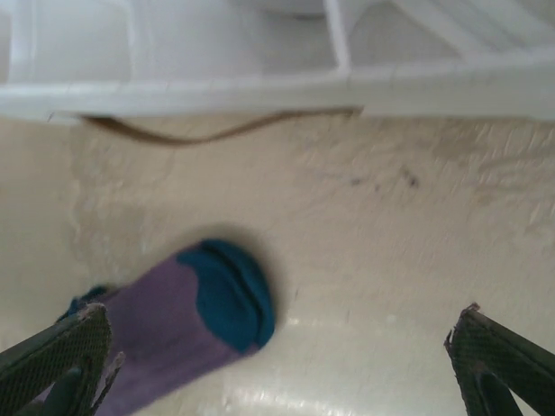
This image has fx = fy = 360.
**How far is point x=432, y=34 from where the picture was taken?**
~0.169 m

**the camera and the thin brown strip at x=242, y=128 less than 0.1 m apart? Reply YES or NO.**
NO

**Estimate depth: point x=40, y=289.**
~0.303 m

